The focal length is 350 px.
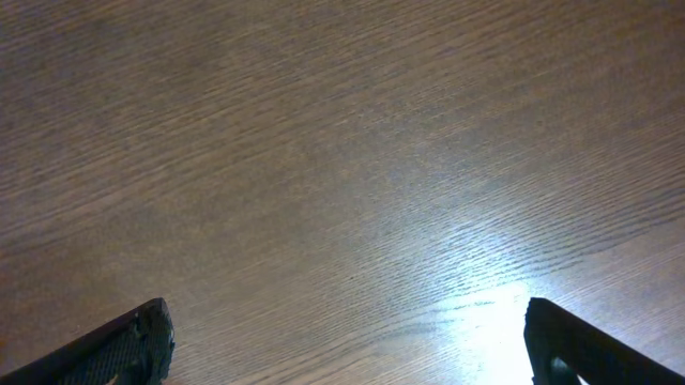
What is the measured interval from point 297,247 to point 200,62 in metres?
0.129

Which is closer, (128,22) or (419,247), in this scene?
(128,22)

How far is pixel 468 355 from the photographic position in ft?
0.884

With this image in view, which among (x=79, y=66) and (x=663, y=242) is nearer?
(x=79, y=66)

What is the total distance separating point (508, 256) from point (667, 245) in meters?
0.138

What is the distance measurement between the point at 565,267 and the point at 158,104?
30.9 centimetres

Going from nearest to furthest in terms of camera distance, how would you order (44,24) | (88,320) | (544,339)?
(544,339)
(44,24)
(88,320)

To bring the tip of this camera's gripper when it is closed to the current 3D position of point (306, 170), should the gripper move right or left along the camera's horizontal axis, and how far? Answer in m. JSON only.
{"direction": "left", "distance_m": 0.021}

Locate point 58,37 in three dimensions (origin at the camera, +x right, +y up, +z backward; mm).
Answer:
(-156, 85, -191)

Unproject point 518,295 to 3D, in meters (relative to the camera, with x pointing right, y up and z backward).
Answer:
(0.138, -0.080, -0.265)

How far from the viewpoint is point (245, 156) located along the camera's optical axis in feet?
0.712

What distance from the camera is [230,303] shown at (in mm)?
235

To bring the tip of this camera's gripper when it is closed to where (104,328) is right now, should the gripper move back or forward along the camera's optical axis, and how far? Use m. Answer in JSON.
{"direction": "back", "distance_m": 0.021}

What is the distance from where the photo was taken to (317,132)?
220 millimetres

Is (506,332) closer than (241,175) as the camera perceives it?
No

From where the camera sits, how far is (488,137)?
0.772ft

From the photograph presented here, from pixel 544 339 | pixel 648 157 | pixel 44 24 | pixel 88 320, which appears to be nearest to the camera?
pixel 544 339

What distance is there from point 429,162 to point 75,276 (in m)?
0.240

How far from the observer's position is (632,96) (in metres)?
0.244

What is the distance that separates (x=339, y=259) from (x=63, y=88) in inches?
7.66

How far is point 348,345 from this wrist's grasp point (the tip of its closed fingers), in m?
0.177

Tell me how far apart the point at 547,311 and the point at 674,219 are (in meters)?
0.282

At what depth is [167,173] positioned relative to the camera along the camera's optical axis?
0.698ft

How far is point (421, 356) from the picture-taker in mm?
264

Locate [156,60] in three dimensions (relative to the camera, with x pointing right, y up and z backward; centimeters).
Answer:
(-10.6, 7.6, -20.0)

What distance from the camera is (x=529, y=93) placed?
0.233 meters

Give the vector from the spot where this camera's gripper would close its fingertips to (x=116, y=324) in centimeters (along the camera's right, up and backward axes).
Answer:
(-4.9, 0.5, 1.9)
